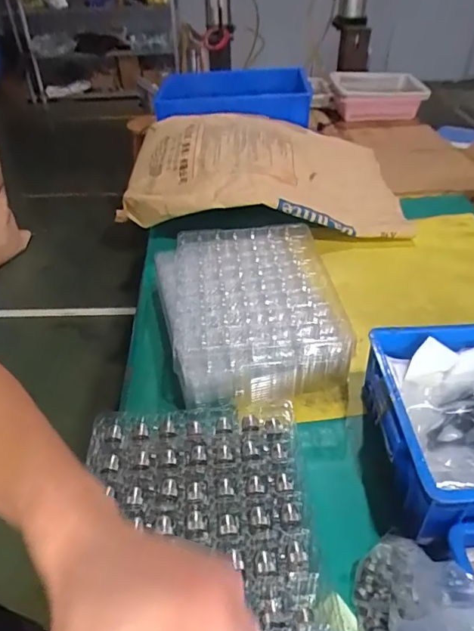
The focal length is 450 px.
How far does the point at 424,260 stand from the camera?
98.2 centimetres

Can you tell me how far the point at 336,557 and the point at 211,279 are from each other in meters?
0.447

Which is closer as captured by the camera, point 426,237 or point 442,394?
point 442,394

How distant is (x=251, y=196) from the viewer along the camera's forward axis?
0.963 m

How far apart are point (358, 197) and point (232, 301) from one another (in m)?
0.573

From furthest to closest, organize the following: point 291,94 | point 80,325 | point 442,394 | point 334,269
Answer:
1. point 80,325
2. point 291,94
3. point 334,269
4. point 442,394

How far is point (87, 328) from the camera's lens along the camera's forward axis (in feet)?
6.247

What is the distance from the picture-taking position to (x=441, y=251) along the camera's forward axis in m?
1.006

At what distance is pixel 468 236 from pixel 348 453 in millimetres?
662

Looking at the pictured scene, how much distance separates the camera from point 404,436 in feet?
1.624

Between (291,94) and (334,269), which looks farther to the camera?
(291,94)

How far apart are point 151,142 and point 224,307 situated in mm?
752

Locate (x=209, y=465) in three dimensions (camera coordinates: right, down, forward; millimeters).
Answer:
(-33, 178, 537)

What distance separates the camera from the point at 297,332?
67.2 cm

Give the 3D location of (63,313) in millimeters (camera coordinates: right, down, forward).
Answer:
(-758, -10, 1971)

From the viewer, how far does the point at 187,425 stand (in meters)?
0.593

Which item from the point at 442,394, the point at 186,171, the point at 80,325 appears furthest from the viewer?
the point at 80,325

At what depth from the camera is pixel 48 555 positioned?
0.219 meters

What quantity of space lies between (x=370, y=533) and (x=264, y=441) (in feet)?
0.531

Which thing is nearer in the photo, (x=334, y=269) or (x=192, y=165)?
(x=334, y=269)

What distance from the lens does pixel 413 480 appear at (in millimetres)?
489

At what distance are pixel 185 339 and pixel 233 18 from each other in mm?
1766

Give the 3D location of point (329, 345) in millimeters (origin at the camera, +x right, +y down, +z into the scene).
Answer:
(133, 43, 647)
